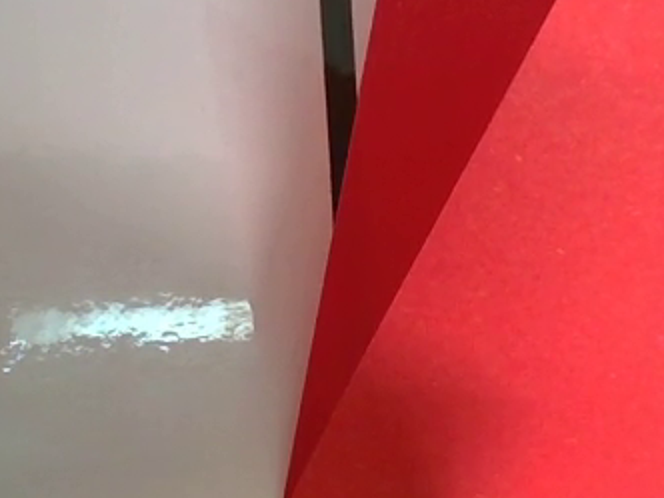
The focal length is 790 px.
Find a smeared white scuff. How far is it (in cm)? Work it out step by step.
Pixel: (163, 323)
Edge pixels: (11, 341), (251, 310)
Apparent size = √((251 - 11)² + (341 - 310)²) = 242 px
Physical size ≈ 2.2 cm
Distance = focal length · physical size / apparent size = 790 · 2.2 / 242 = 7.2 cm
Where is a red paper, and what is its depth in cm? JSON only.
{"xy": [609, 407], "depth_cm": 10.2}
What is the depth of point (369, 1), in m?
0.087
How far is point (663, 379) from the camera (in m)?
0.105
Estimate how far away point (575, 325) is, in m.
0.097
